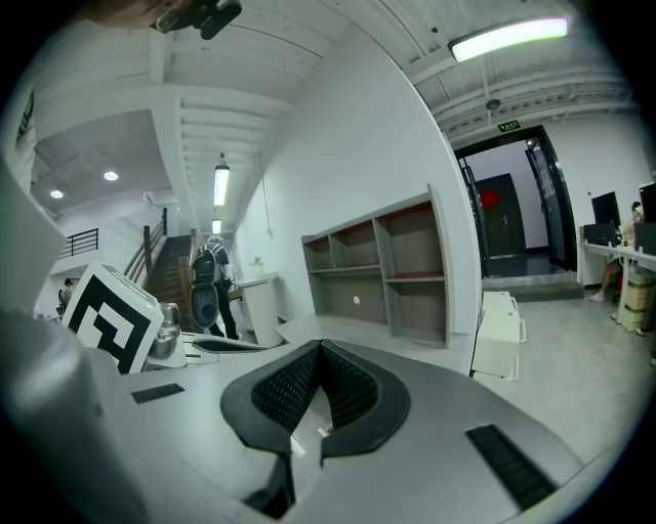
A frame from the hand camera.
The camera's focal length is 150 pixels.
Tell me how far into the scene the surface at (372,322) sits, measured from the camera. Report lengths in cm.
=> 84.2
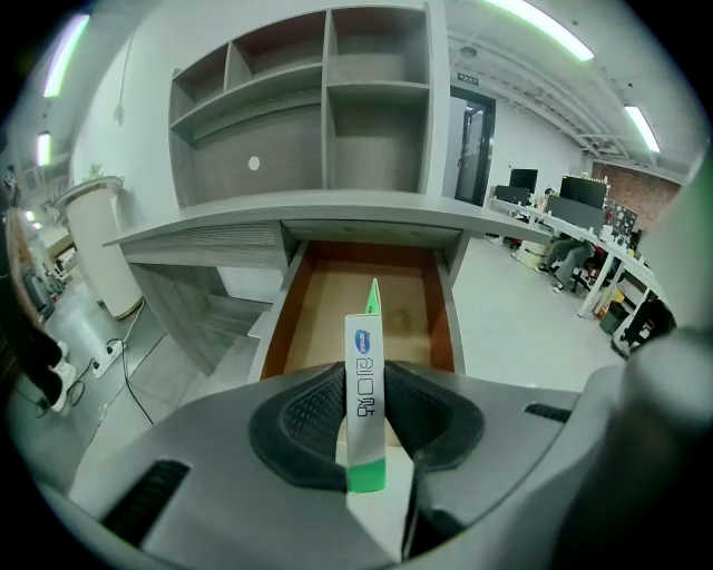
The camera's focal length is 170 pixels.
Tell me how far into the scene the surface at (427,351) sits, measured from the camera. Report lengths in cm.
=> 19.4
